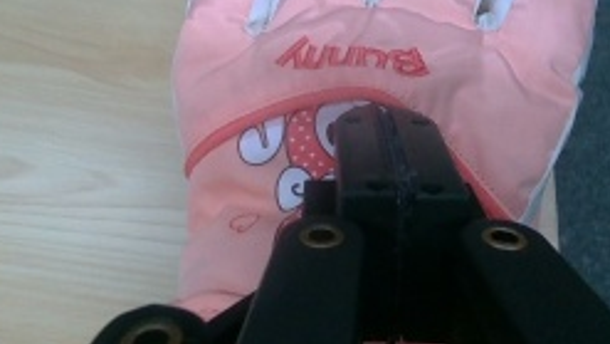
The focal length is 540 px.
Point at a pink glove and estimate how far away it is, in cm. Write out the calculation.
Pixel: (349, 11)
Edge pixels: (177, 98), (577, 85)
Span in pixels = √((577 − 177)² + (98 − 85)²) = 400 px
True span ≈ 10.8 cm
Depth = focal length × true span / span in pixels = 540 × 10.8 / 400 = 14.6 cm
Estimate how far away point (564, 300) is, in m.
0.06
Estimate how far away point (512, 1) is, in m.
0.15
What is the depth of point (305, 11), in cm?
15.2
